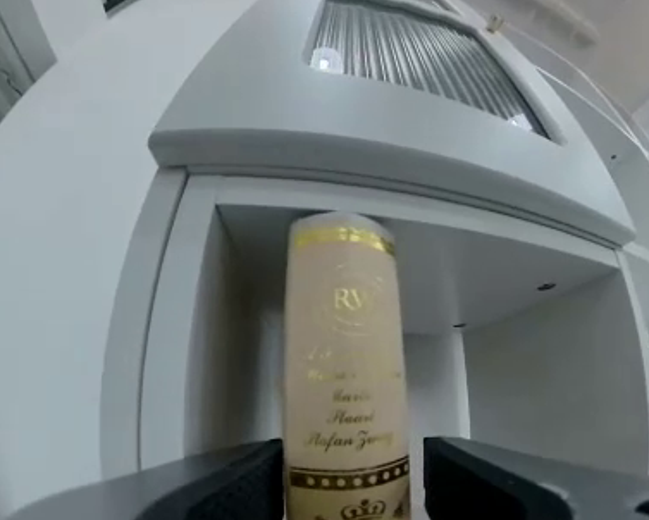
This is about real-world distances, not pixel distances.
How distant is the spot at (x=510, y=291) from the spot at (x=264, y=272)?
approximately 17.8 cm
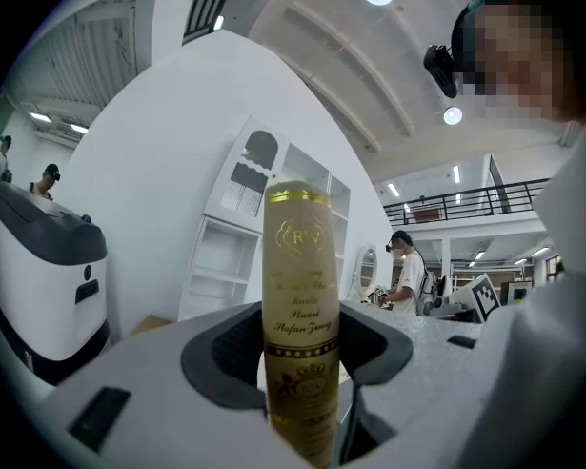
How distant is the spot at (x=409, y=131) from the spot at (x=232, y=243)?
approximately 682.7 cm
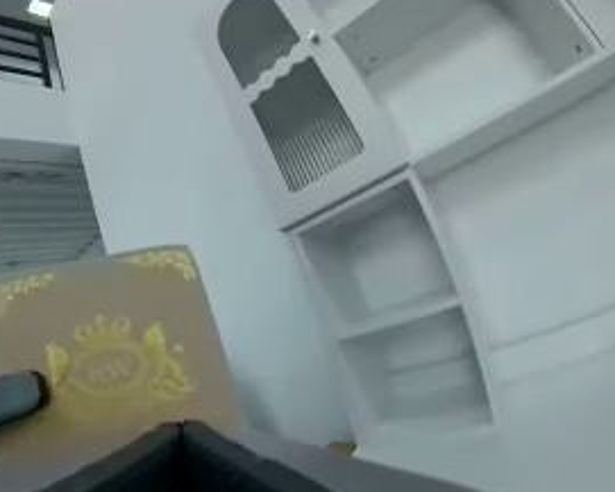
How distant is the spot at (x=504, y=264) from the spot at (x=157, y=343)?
approximately 81.7 cm
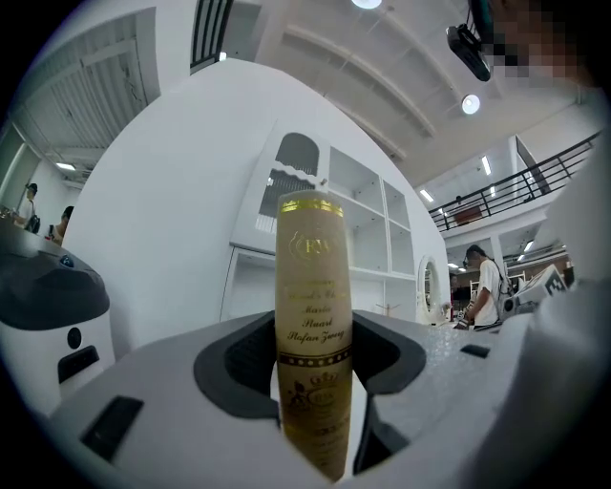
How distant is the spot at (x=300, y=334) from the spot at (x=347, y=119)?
approximately 219.3 cm
